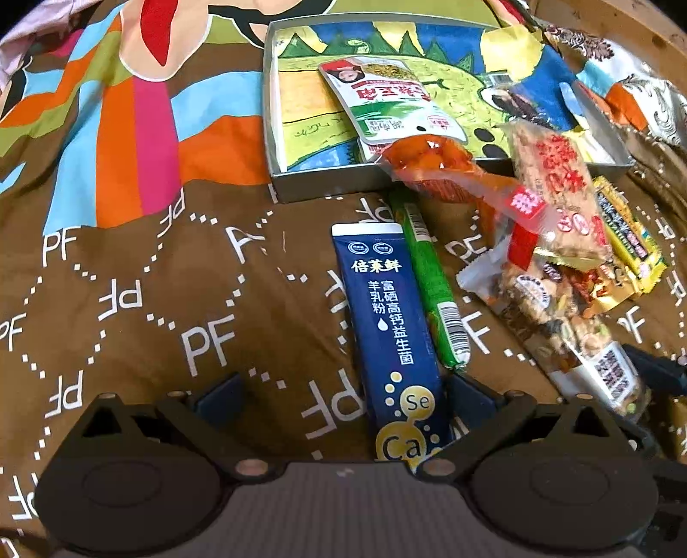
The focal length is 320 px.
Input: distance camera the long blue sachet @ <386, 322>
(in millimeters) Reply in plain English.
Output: The long blue sachet @ <386, 322> sits 156 millimeters from the camera.
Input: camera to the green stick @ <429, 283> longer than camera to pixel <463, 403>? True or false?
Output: true
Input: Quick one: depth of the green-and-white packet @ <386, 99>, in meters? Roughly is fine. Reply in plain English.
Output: Looking through the camera, the green-and-white packet @ <386, 99> is about 0.22 meters away.
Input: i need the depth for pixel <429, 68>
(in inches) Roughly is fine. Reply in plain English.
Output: The z-distance from the camera to pixel <429, 68> is 11 inches.
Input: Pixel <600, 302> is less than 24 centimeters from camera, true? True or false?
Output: true
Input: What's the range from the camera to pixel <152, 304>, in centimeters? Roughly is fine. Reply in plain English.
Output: The depth of pixel <152, 304> is 16 centimeters.
